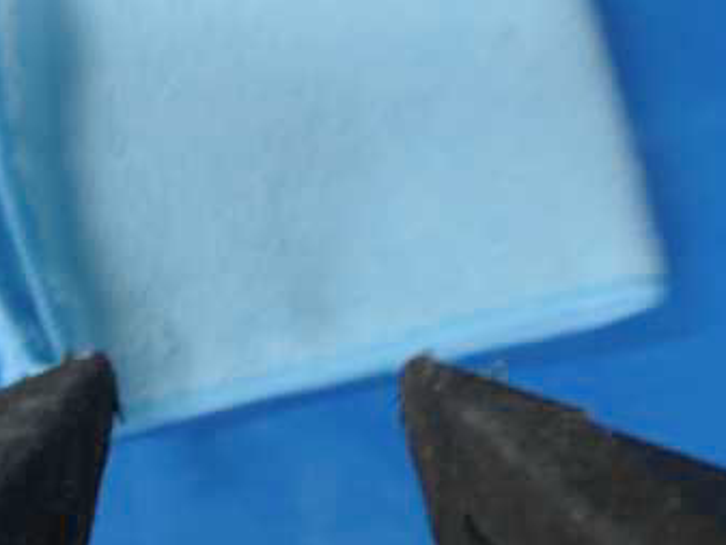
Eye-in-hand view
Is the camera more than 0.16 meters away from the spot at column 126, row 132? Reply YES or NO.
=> YES
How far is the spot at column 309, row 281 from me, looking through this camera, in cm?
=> 30.8 centimeters
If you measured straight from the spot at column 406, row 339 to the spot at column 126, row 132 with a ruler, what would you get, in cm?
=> 7.7 centimeters
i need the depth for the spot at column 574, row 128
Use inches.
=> 12.4 inches
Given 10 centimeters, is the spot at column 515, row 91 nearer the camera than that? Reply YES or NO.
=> NO
